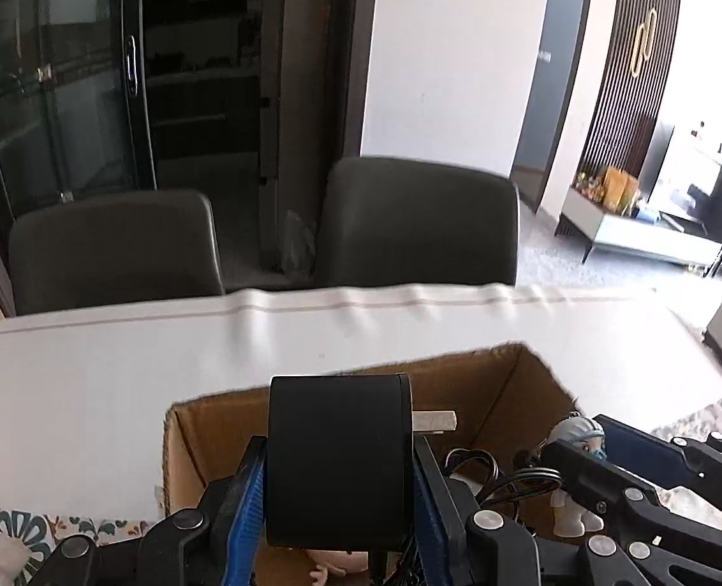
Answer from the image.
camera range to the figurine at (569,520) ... 5.0 inches
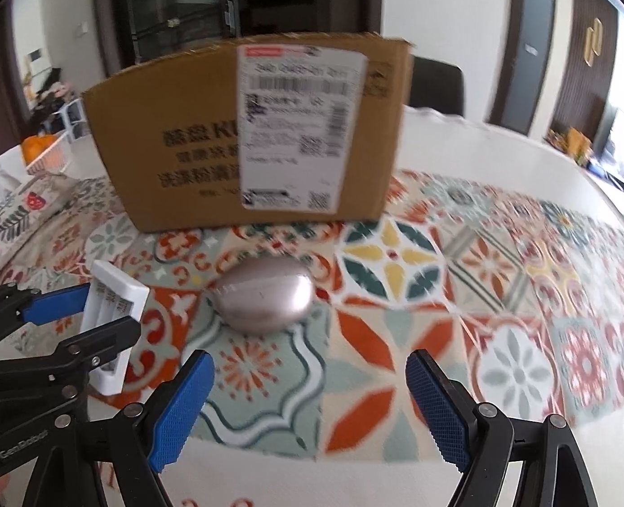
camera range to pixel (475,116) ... 46.9 inches
